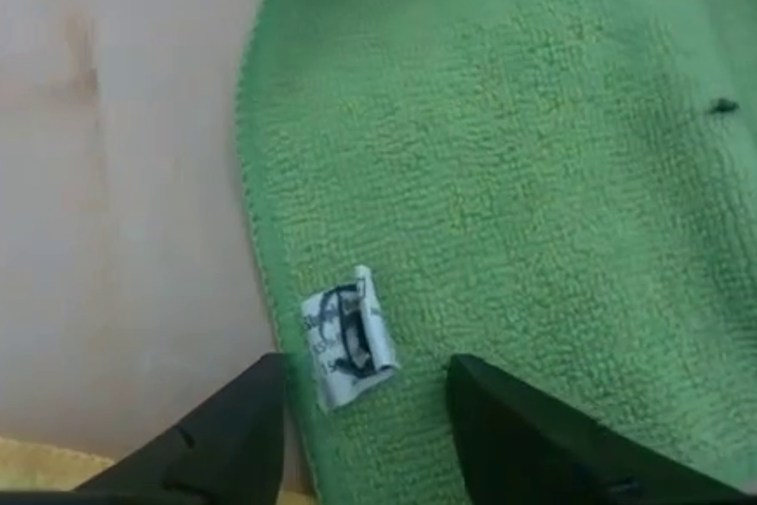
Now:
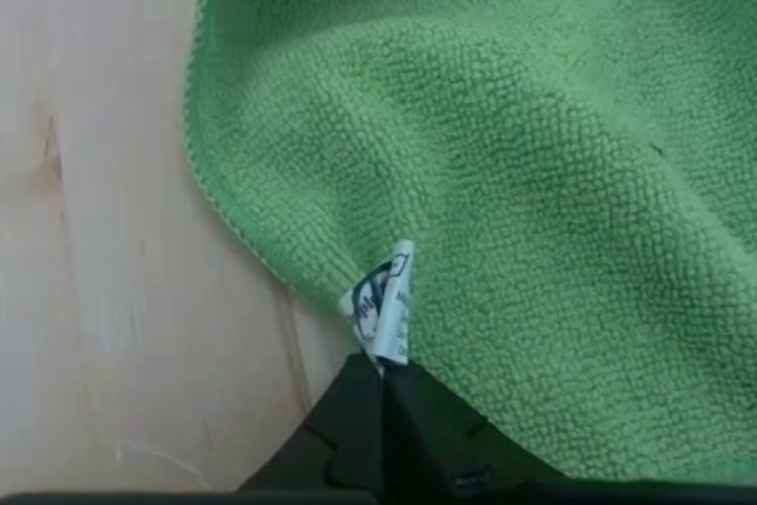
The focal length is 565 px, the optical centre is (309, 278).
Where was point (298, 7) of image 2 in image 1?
out of view
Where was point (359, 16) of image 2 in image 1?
out of view
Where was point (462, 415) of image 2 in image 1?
on the gripper
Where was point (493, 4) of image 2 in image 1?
out of view
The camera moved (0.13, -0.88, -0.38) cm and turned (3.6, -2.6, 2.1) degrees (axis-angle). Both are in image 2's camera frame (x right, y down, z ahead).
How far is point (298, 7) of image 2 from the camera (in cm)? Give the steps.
In image 1: out of view, so can't triangulate
Depth by eye ≈ 12.4 cm
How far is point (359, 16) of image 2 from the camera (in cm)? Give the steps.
In image 1: out of view, so can't triangulate
Depth by eye ≈ 12.6 cm
